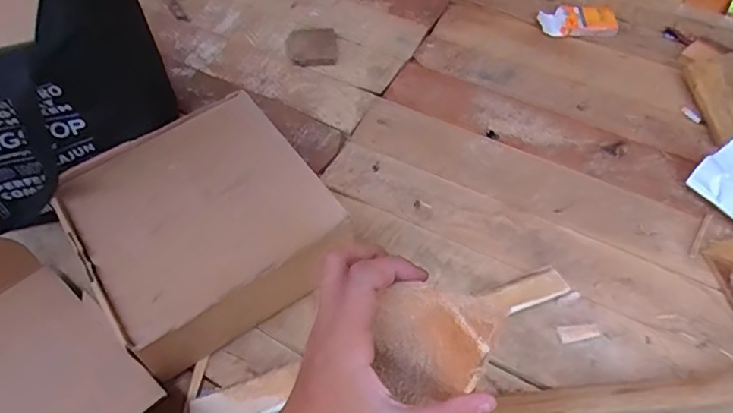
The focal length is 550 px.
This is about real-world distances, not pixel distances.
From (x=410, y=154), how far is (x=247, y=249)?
302mm

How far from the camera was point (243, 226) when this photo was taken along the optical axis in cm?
60.1

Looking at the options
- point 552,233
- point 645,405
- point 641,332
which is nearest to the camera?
point 645,405

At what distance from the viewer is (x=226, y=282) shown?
55.9 cm

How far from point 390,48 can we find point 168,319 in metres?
0.572

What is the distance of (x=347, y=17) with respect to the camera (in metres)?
0.938

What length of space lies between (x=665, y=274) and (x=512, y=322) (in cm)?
20.5

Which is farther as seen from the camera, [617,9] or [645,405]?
[617,9]

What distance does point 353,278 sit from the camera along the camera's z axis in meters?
0.310

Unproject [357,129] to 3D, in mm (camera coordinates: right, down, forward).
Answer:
(-14, -114, 815)

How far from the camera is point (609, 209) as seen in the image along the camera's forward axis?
725 millimetres

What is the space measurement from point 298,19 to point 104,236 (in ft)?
1.692

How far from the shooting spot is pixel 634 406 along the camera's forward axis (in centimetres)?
56.4

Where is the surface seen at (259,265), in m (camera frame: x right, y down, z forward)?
(-0.109, 0.060, 0.564)

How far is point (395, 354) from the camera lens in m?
0.337

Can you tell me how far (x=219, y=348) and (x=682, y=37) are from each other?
2.812ft

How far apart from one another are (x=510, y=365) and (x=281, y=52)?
1.931 feet

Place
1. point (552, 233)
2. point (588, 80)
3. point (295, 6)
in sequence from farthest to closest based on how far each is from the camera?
point (295, 6) → point (588, 80) → point (552, 233)

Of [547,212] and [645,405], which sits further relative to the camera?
[547,212]

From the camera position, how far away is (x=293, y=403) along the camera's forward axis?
323mm

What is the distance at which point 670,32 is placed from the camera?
2.989 ft

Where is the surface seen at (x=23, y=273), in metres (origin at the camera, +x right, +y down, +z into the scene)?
(-0.411, 0.080, 0.661)

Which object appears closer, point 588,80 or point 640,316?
point 640,316
